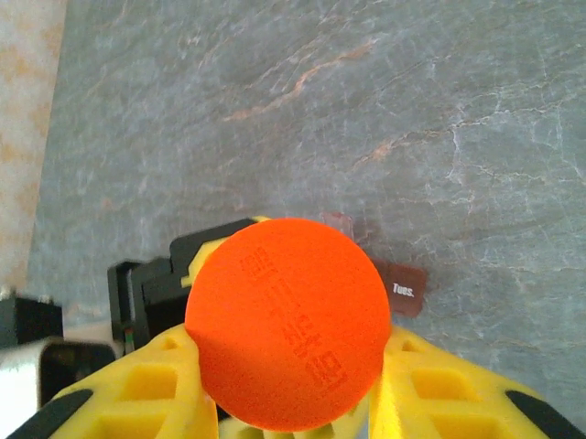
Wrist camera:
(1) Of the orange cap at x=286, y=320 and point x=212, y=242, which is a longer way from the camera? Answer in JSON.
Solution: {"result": "point x=212, y=242"}
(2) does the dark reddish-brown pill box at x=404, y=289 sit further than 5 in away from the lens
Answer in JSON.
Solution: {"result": true}
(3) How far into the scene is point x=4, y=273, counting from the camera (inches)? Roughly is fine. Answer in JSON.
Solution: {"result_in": 24}
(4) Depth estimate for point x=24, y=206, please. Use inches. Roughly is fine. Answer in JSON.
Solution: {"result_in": 24}
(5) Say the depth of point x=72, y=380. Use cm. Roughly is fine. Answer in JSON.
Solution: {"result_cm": 10}
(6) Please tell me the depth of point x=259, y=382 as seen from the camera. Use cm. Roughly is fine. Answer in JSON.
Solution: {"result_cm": 8}
